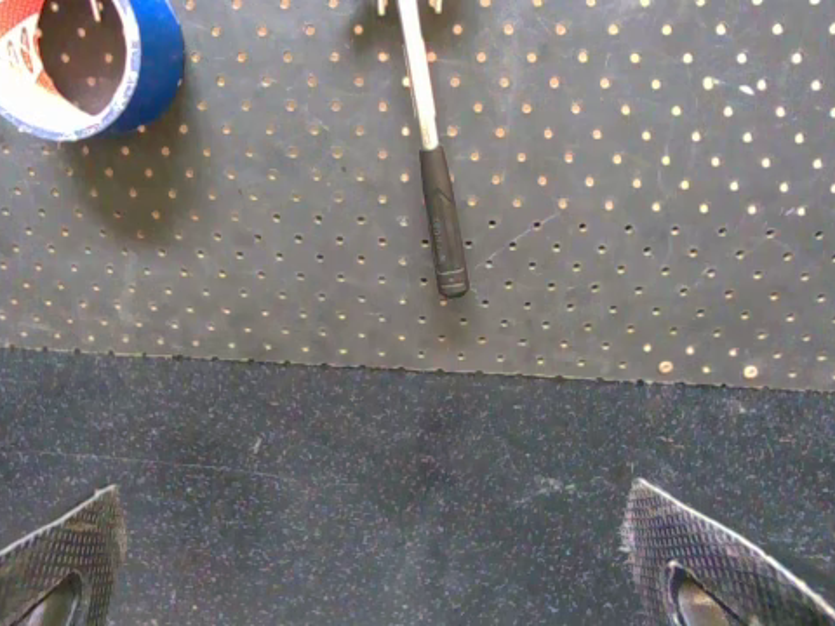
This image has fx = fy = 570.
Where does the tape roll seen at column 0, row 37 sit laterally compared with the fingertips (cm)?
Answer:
Left 18.9 cm
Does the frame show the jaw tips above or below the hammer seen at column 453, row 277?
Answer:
Below
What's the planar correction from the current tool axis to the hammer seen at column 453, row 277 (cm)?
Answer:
Right 4.0 cm, down 5.9 cm
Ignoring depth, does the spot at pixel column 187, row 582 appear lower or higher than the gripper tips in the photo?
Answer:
Lower
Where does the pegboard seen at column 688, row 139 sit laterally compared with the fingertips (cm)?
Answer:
Right 16.1 cm
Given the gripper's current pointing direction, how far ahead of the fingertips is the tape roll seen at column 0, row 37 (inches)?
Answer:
Around 9.3 in
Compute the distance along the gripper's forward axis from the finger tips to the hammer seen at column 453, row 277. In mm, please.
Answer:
Around 223 mm
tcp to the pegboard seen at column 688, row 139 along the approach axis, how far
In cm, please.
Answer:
Around 23.8 cm
